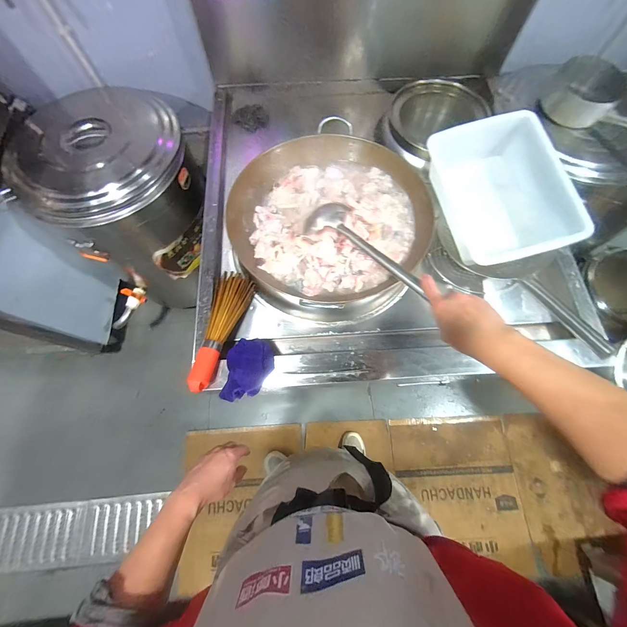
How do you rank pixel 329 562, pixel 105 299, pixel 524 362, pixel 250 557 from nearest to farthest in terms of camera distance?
pixel 329 562, pixel 250 557, pixel 524 362, pixel 105 299

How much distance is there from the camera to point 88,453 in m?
1.418

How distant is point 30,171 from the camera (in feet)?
2.887

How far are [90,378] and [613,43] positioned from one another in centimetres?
269.5

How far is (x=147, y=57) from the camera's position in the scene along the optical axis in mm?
1030

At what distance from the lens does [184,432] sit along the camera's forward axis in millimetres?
1416

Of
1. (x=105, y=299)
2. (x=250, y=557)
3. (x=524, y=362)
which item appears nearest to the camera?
(x=250, y=557)

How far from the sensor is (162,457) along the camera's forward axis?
54.92 inches

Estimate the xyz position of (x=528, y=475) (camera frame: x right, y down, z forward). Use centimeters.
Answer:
(106.0, 79.7, 139.2)

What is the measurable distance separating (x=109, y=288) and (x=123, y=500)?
998mm

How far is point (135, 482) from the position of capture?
4.470 feet

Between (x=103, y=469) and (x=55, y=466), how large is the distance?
8.96 inches

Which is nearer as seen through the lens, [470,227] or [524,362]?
[524,362]

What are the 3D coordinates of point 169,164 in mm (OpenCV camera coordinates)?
(-454, -469, 890)

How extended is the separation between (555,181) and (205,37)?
3.784 feet

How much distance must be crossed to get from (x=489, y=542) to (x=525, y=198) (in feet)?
4.774

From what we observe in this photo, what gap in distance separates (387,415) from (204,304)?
3.667 feet

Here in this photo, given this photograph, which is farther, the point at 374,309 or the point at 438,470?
the point at 438,470

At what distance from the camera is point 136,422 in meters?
1.452

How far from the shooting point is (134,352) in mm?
1528

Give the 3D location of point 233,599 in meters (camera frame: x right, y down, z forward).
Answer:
(-0.069, 0.246, 0.243)

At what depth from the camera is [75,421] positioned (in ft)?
4.724
